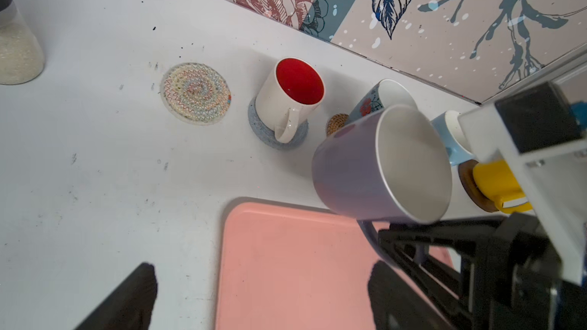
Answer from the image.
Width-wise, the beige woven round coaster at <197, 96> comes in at 10.3 centimetres.
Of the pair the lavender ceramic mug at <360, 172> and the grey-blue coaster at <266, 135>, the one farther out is the grey-blue coaster.
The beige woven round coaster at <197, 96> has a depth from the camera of 38.7 centimetres.
